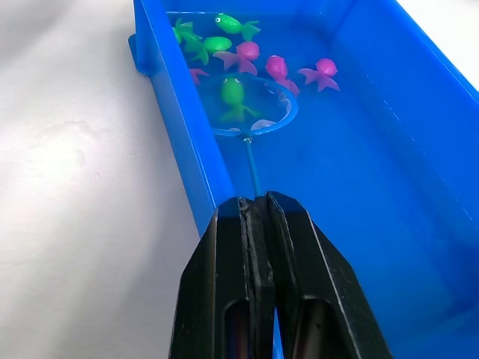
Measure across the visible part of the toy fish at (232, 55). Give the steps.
Physical size ≈ 3.5 cm
Opposite edges: (213, 53), (256, 58)
Size in pixels = sqrt((256 - 213)^2 + (58 - 53)^2) = 43 px
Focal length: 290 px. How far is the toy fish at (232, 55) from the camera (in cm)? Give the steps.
Distance = focal length * physical size / size in pixels = 290 * 3.5 / 43 = 23.6 cm
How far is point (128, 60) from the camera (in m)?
0.220
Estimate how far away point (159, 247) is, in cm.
16.1
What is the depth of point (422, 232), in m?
0.201
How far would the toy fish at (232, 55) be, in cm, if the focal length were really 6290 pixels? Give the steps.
Distance = focal length * physical size / size in pixels = 6290 * 3.5 / 43 = 512.0 cm
